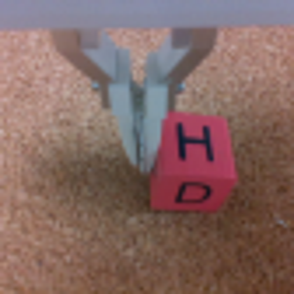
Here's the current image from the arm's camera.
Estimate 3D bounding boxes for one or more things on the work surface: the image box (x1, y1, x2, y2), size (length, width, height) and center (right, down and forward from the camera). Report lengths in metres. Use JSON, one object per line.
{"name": "red letter block", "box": [150, 112, 238, 214], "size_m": [0.037, 0.035, 0.038], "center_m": [0.021, 0.010, 0.183]}

